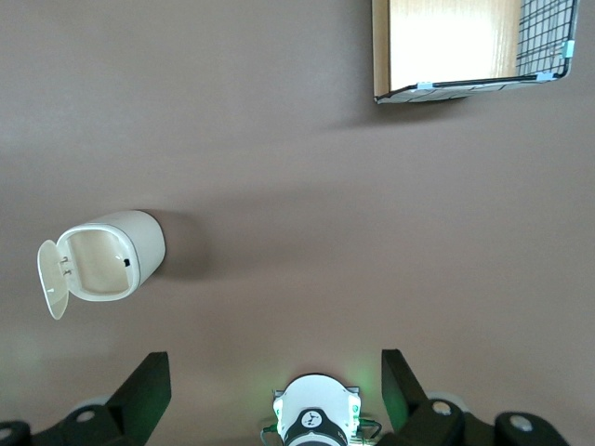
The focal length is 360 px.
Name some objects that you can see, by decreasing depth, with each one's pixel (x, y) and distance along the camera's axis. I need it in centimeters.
1. white plastic trash bin: [108, 257]; 58.6 cm
2. black wire basket: [547, 28]; 38.3 cm

